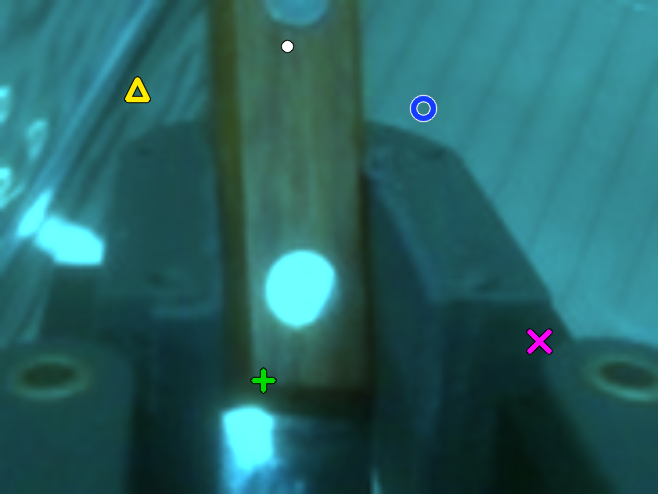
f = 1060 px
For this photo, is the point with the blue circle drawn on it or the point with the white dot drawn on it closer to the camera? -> The point with the white dot drawn on it
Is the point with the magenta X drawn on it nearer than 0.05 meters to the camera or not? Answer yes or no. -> No
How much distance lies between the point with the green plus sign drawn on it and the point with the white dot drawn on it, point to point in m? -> 0.026 meters
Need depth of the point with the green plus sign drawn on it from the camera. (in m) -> 0.082 meters
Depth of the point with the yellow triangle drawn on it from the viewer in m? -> 0.156 meters
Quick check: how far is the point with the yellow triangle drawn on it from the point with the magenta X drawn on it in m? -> 0.097 meters
